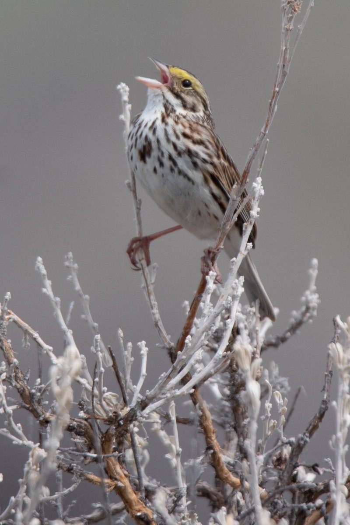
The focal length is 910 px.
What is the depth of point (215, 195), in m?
0.43
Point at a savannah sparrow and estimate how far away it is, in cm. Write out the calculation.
Position in the image: (191, 165)
Endpoints: (153, 60), (262, 316)
Size in pixels = √((262 - 153)² + (316 - 60)²) = 278 px
Actual size ≈ 13.0 cm
Depth = focal length × actual size / size in pixels = 910 × 13.0 / 278 = 42.6 cm
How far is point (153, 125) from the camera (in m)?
0.42
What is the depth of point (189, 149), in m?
0.42
